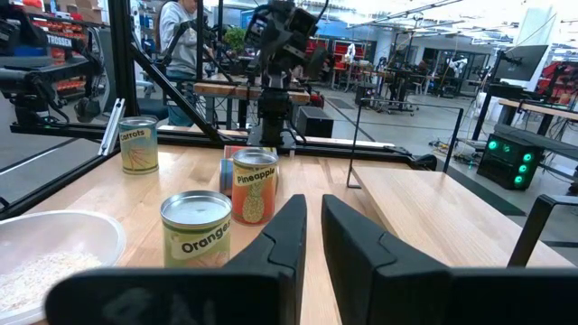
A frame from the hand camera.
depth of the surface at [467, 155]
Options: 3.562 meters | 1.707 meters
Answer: 3.562 meters
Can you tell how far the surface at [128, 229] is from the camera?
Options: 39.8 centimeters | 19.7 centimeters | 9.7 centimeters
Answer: 39.8 centimeters
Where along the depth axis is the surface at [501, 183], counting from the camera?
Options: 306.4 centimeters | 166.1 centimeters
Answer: 306.4 centimeters
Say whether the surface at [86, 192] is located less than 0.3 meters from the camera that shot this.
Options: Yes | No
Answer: No
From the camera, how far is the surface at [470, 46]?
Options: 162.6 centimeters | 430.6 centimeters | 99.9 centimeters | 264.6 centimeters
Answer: 430.6 centimeters
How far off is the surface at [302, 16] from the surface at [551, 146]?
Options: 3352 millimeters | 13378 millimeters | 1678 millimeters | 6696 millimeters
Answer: 3352 millimeters
